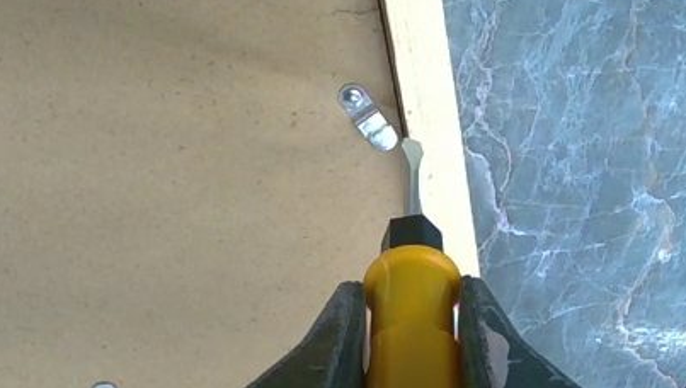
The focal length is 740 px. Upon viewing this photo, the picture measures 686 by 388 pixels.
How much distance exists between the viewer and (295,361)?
0.331 ft

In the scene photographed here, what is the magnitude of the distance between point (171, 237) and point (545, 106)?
0.121m

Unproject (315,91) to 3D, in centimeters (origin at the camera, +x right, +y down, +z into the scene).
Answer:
(-0.7, -2.9, 20.8)

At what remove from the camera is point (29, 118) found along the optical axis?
0.203 meters

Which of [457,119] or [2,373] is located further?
[2,373]

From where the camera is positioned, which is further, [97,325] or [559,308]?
[559,308]

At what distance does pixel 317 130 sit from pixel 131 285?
74 mm

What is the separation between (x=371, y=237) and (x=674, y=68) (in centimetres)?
11.0

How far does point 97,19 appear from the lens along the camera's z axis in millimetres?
193

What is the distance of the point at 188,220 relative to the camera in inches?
8.76

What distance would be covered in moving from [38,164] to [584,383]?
213 mm

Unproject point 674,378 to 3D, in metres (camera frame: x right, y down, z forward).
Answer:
(0.138, 0.077, 0.292)

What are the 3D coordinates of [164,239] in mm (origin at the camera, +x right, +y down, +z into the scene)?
(-52, 13, 224)

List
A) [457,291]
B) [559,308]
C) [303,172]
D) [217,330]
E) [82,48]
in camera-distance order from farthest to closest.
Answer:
[559,308]
[217,330]
[303,172]
[82,48]
[457,291]

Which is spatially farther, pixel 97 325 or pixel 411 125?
pixel 97 325

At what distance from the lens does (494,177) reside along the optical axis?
0.236m

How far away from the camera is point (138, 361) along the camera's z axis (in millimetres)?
243

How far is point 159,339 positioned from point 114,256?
3.3cm

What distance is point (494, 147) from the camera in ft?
0.756

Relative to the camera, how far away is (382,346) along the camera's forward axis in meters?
0.114

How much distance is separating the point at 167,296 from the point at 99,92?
0.067 m

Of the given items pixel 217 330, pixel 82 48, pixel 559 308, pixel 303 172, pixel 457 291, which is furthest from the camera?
pixel 559 308

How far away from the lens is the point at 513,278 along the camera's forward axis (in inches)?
10.11
